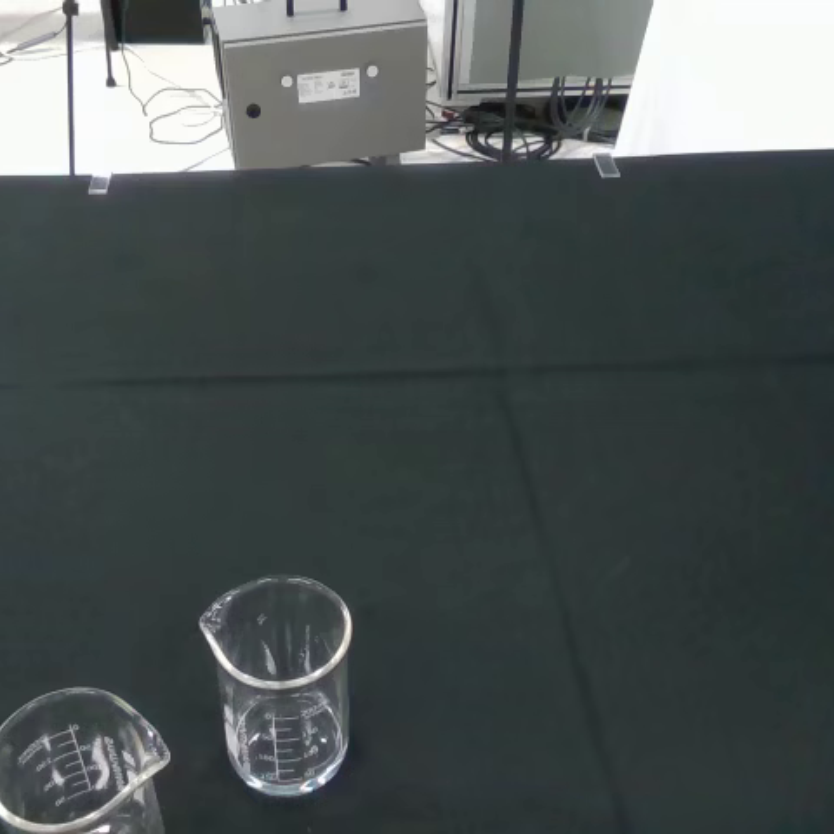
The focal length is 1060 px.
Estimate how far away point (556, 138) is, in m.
2.374
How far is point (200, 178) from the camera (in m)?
1.038
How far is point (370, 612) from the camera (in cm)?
62.6
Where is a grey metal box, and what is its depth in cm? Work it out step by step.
Pixel: (318, 79)
Edge pixels: (223, 87), (424, 75)
Span in the image = sqrt((424 - 223)^2 + (87 - 75)^2) = 201 px
Real span ≈ 38.6 cm
Distance = focal length * real span / span in the image = 1060 * 38.6 / 201 = 203.6 cm
